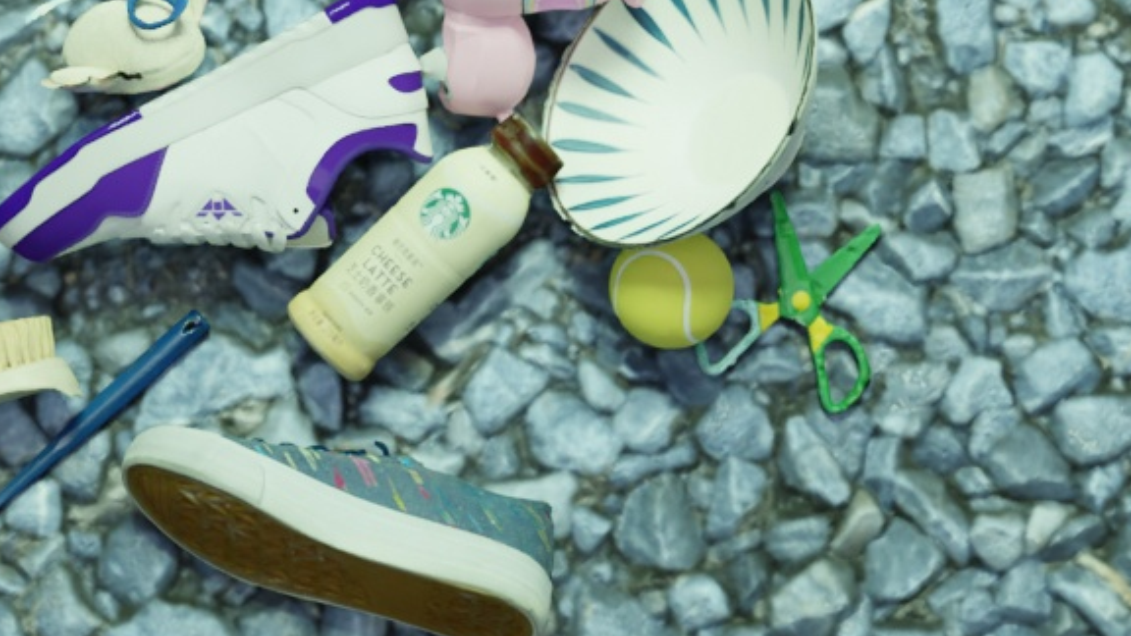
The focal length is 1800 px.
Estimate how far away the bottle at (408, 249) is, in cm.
95.2
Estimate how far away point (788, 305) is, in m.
0.975
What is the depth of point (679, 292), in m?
0.920
